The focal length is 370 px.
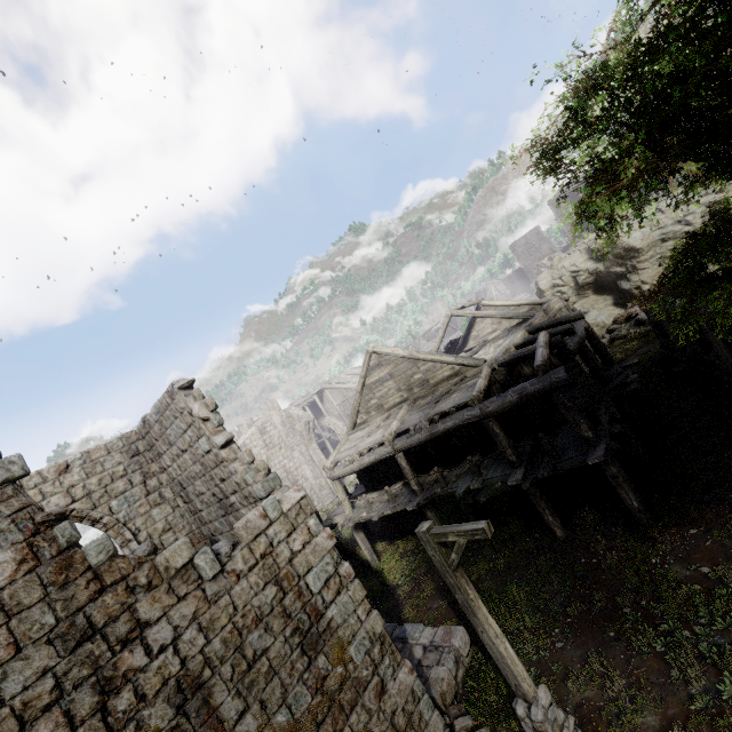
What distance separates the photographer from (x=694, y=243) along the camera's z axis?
8320mm

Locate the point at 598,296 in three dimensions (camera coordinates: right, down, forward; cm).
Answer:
(1961, -583, 3084)

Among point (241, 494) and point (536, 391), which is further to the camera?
point (536, 391)

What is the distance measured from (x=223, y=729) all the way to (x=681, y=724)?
24.4ft

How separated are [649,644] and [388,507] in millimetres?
9367

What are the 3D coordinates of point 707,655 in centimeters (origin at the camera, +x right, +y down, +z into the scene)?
(617, 524, 661)

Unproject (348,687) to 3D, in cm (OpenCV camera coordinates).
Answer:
(-34, 623, 708)

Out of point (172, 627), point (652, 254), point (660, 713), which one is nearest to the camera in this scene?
point (172, 627)

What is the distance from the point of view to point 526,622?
9.63 m

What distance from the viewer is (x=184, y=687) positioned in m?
5.58

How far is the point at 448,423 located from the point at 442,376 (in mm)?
2800

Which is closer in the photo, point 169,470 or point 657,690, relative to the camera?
point 657,690

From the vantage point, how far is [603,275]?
29719 mm

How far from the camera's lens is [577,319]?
626 inches

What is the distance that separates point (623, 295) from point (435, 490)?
2519cm

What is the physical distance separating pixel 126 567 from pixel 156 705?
6.36 feet

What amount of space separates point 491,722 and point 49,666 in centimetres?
849

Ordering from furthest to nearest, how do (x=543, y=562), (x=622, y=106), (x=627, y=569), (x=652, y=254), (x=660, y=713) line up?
(x=652, y=254) > (x=543, y=562) > (x=627, y=569) > (x=660, y=713) > (x=622, y=106)

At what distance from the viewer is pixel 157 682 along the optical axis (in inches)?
213

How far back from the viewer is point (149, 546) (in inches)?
239

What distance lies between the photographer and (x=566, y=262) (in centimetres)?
3281

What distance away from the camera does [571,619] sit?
9016mm

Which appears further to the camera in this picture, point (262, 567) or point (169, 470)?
point (169, 470)
